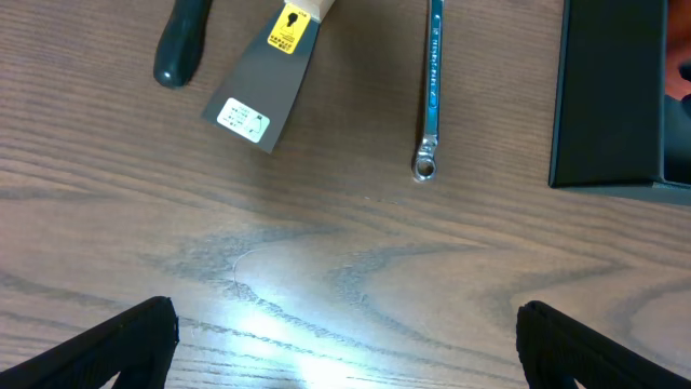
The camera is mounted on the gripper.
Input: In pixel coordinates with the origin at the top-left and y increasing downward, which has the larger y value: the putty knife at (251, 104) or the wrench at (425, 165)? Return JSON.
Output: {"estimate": "the wrench"}
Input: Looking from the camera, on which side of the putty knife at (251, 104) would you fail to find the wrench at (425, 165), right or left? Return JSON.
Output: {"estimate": "left"}
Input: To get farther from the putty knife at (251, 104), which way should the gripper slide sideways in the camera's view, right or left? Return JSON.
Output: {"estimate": "right"}
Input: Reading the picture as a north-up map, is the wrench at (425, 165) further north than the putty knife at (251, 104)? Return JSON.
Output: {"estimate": "no"}
